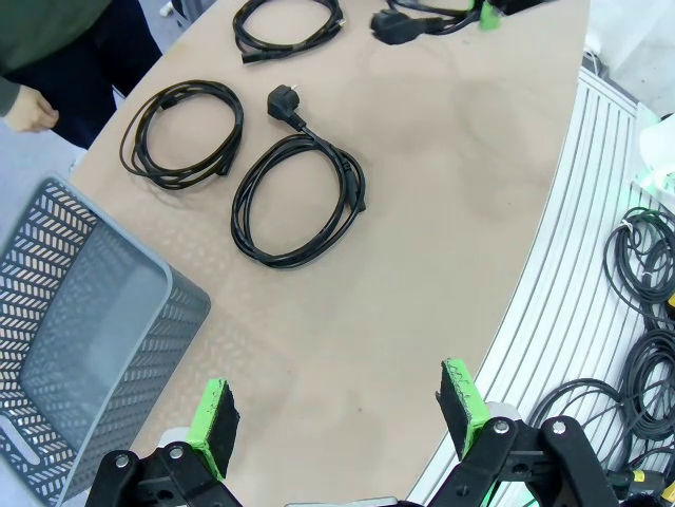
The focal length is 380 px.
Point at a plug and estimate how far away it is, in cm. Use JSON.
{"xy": [282, 100], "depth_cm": 43.4}
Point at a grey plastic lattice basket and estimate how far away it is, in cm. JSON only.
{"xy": [99, 317], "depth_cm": 40.6}
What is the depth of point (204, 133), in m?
0.462
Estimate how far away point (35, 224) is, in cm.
33.2
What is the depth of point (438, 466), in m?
0.502
